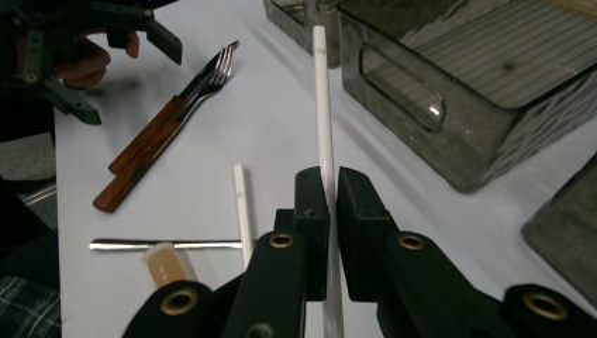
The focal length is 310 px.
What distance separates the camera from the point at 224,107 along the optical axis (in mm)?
299

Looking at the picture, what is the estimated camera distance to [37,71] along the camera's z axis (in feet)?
0.73

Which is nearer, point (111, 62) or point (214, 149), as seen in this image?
point (214, 149)

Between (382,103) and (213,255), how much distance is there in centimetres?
16.7

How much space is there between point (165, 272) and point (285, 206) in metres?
0.09

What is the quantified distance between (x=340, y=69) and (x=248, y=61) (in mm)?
106

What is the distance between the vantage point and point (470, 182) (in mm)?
195

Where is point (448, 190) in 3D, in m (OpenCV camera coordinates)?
(0.102, 0.015, 0.208)

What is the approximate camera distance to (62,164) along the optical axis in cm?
28.6

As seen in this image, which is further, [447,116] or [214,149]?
[214,149]

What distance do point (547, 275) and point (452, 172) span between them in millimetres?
75

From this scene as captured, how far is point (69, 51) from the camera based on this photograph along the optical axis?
277mm

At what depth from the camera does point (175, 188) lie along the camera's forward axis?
0.25 meters

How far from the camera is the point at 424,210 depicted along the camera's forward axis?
0.662 ft

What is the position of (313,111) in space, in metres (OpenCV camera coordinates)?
(0.013, -0.051, 0.275)

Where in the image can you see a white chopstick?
[324,111]

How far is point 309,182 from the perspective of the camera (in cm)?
9.0

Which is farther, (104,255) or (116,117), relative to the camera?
(116,117)
